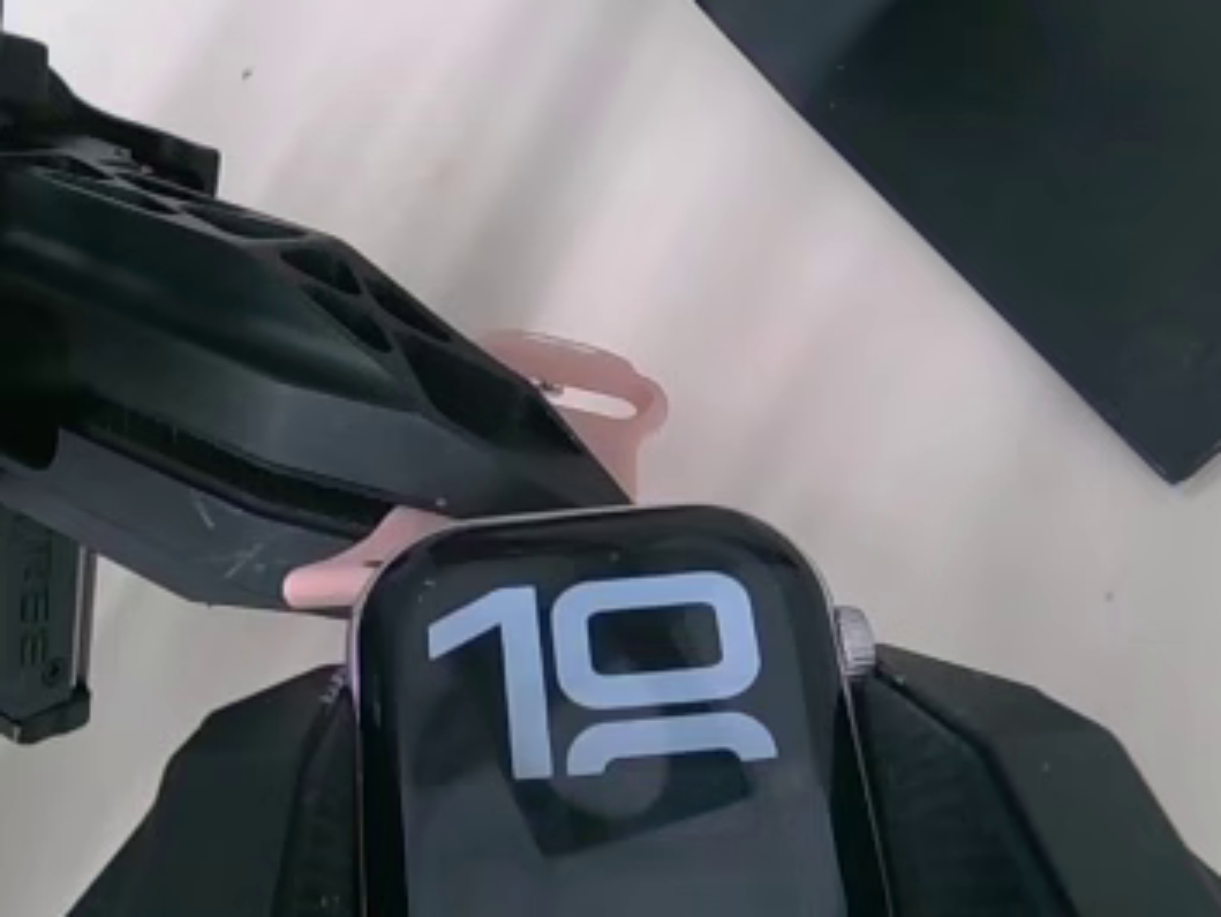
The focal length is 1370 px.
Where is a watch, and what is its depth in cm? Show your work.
Pixel: (617, 783)
Endpoints: (365, 819), (861, 780)
Apparent span = sqrt((861 - 365)**2 + (819 - 780)**2) = 498 px
Physical span ~ 3.3 cm
Depth = focal length * physical span / apparent span = 1370 * 3.3 / 498 = 9.1 cm
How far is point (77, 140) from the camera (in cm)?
15.4
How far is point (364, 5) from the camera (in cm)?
31.8
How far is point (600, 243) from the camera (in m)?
0.25
